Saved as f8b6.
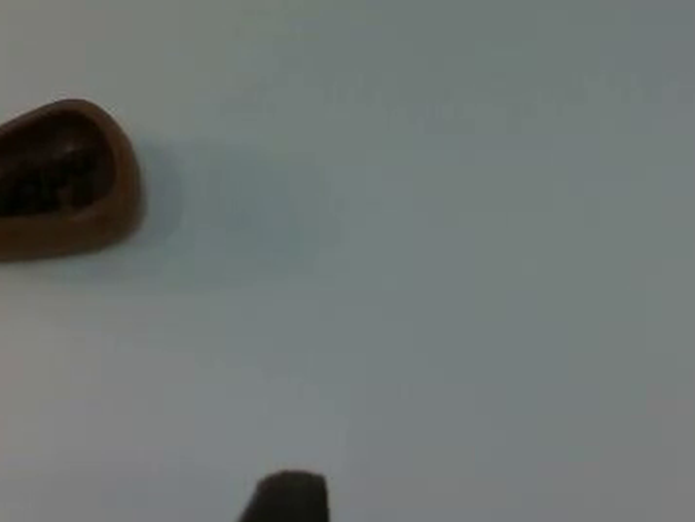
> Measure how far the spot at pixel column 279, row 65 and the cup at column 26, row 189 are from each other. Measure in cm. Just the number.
13.6
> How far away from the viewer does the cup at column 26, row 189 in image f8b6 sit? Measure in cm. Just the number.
50.9
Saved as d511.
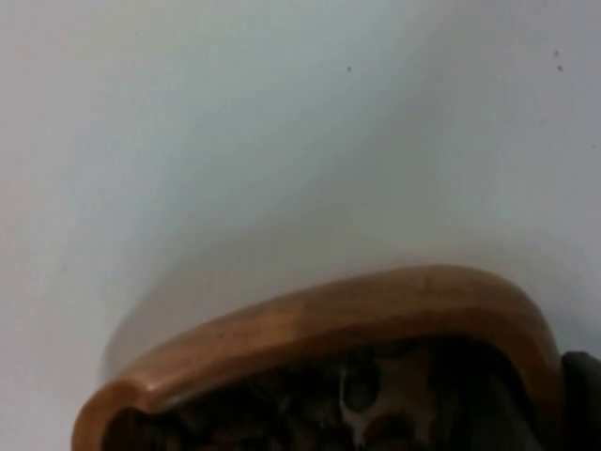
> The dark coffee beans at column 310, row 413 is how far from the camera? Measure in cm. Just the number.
11.4
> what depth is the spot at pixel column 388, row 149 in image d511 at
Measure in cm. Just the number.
11.4
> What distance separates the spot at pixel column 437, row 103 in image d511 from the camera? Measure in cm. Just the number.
11.2
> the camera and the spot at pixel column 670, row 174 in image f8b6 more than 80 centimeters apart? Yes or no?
No.
